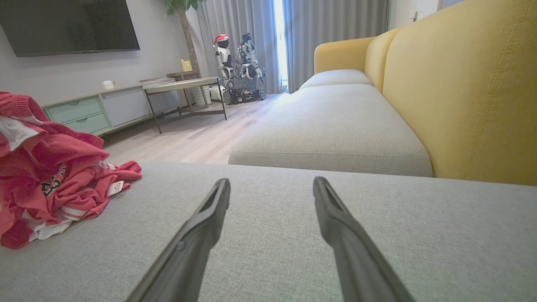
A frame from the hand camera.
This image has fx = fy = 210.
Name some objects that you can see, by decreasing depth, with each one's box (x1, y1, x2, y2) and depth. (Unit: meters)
- white humanoid robot: [214, 34, 235, 81], 3.462 m
- grey curtain: [198, 0, 282, 94], 3.438 m
- white humanoid robot: [237, 32, 264, 83], 3.302 m
- grey curtain: [283, 0, 388, 93], 3.169 m
- yellow container: [181, 60, 193, 71], 2.966 m
- wooden side table: [166, 70, 201, 81], 2.927 m
- coffee table: [143, 77, 227, 134], 1.974 m
- green white tv cabinet: [42, 78, 180, 136], 1.916 m
- yellow grey sofa: [229, 0, 537, 185], 0.454 m

